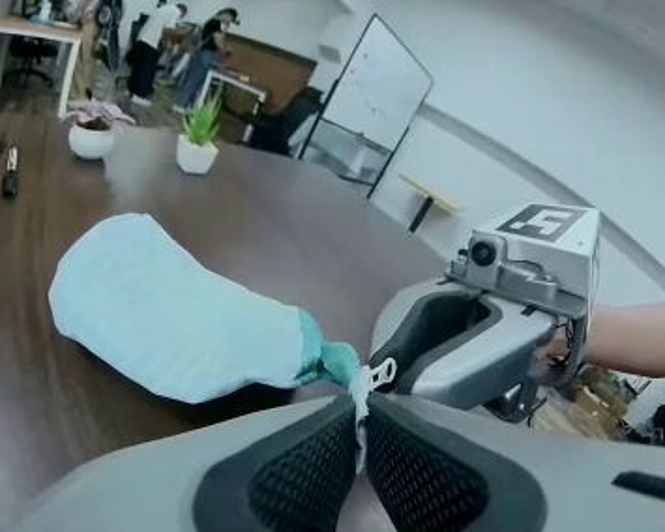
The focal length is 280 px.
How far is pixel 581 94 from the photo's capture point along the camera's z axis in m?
1.812

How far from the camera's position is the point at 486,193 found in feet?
8.532

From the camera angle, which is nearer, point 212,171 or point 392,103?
point 212,171

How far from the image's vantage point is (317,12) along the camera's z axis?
3.202 metres

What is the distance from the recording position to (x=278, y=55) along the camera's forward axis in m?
3.708

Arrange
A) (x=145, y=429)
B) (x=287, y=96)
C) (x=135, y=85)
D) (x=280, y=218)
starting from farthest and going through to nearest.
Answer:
(x=287, y=96) > (x=135, y=85) > (x=280, y=218) > (x=145, y=429)

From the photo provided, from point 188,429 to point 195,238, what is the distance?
20.8 centimetres

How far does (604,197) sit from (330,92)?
8.550 feet

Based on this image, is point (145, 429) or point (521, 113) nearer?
point (145, 429)

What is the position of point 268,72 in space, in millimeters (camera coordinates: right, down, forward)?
(-1030, -3004, 3846)

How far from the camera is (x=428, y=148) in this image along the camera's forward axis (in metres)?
2.839

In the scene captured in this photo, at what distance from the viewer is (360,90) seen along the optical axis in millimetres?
2078

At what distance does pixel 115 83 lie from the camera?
3.163 meters

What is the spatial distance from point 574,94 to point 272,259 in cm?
318.6

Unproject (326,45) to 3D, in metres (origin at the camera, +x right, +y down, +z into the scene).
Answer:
(-0.108, -2.746, 2.991)

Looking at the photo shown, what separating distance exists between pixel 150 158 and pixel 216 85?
4.671 meters

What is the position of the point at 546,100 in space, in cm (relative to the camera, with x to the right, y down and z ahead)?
(200.8, -157.5, 202.3)

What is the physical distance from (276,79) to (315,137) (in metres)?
1.791

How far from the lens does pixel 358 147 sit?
265.6 cm

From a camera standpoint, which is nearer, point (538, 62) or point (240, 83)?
point (538, 62)

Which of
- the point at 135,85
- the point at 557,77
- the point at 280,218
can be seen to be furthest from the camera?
the point at 135,85

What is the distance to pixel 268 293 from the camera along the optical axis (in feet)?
0.952

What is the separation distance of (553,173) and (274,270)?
9.646ft
